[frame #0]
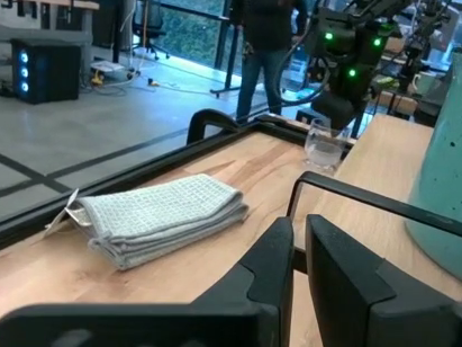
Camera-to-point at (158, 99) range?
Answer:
4.06 m
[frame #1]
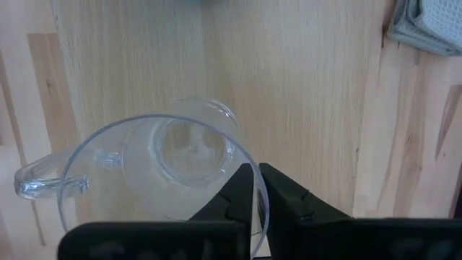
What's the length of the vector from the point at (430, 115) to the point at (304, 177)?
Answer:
0.19 m
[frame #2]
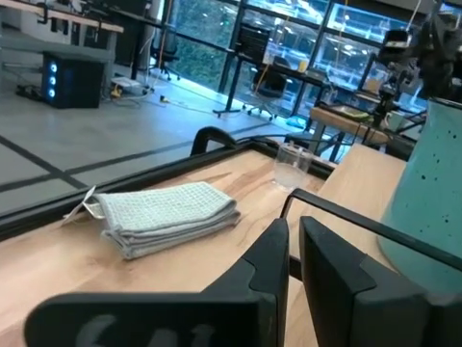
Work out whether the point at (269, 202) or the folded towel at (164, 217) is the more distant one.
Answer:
The point at (269, 202)
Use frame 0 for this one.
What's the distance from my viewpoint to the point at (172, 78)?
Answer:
4.88 m
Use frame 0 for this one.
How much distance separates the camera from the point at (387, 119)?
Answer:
0.47 m
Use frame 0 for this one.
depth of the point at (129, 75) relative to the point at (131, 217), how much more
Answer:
3.96 m
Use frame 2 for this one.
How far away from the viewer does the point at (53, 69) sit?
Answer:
3.07 m
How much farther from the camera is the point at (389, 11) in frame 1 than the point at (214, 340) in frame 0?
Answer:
0.25 m
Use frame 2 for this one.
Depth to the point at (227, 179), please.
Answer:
0.62 m
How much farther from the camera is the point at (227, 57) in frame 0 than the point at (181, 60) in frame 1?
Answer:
4.62 m
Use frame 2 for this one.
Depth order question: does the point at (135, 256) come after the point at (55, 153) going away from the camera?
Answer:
No
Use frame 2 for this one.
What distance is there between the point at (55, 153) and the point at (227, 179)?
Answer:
2.18 m
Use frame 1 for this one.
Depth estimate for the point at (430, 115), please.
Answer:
0.32 m
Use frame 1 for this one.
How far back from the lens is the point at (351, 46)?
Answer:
0.29 m
